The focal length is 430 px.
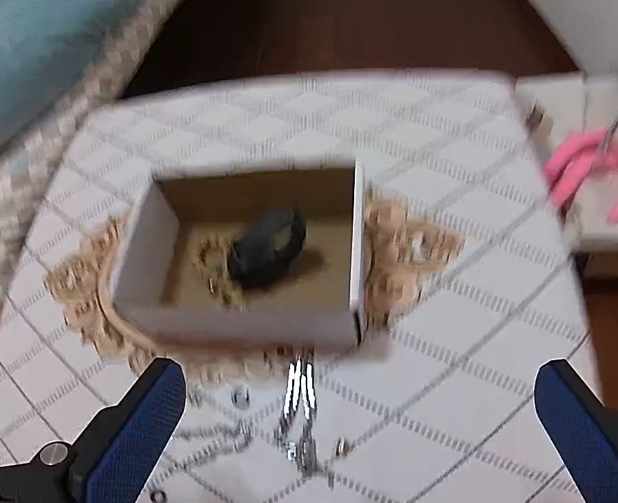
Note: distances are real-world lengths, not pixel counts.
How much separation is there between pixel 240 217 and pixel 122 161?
196mm

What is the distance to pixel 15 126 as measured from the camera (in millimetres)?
476

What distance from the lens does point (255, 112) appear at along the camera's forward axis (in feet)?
1.529

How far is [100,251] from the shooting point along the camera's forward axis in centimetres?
39.7

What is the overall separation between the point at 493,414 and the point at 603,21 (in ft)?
3.518

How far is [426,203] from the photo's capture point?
367 millimetres

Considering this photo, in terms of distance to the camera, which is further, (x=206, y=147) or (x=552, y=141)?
(x=552, y=141)

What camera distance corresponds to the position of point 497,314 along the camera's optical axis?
30.4 centimetres

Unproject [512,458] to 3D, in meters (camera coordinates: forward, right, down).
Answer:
(0.246, 0.137, 0.146)

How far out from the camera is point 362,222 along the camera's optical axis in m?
0.290

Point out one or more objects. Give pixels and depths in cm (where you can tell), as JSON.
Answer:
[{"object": "black band", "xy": [270, 245]}, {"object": "open cardboard box", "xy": [239, 321], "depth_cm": 28.2}, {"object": "blue duvet", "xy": [5, 49]}, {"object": "white patterned table", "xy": [432, 497], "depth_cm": 24.4}, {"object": "wooden bead bracelet", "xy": [211, 259]}]

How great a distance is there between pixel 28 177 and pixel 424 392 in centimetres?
54.2

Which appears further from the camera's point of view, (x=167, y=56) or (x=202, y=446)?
(x=167, y=56)

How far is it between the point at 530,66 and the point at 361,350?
125.0 cm

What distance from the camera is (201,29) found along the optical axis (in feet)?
4.863

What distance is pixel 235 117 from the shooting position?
0.467m

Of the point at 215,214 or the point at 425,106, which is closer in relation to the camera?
the point at 215,214

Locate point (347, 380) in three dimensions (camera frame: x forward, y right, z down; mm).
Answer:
(298, 27, 94)
